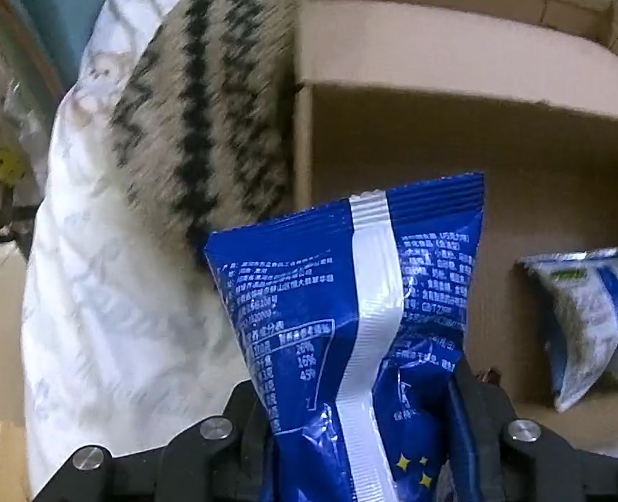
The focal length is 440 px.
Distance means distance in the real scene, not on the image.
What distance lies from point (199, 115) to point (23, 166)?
483 mm

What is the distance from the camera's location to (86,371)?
275mm

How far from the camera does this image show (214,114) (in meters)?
0.278

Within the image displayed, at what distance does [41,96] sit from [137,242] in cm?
26.7

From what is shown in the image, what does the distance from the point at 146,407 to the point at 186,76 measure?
0.229 meters

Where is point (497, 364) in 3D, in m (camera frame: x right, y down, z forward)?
(0.126, 0.079, 0.271)

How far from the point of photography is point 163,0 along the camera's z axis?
0.482 m

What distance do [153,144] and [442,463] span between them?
0.848 feet

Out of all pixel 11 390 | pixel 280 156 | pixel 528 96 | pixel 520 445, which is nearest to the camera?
pixel 520 445

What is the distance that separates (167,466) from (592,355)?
0.264 m

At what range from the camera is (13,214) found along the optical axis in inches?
20.38

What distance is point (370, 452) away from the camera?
3.16 inches

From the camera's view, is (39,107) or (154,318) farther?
(39,107)

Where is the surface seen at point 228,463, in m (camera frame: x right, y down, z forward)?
(-0.017, 0.042, 0.078)

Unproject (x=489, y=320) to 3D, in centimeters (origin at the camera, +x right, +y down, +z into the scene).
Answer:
(12.3, 4.9, 27.9)

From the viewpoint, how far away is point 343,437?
0.268 ft

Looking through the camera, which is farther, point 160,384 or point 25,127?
point 25,127

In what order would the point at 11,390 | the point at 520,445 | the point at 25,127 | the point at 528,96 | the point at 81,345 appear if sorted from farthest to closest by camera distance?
the point at 11,390, the point at 25,127, the point at 81,345, the point at 528,96, the point at 520,445

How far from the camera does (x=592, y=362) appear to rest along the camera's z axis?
23.4cm

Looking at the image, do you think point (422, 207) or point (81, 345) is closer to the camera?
point (422, 207)

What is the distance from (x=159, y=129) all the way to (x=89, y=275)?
12.5cm

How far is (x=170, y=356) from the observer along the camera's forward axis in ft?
0.932

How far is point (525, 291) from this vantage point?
0.928ft
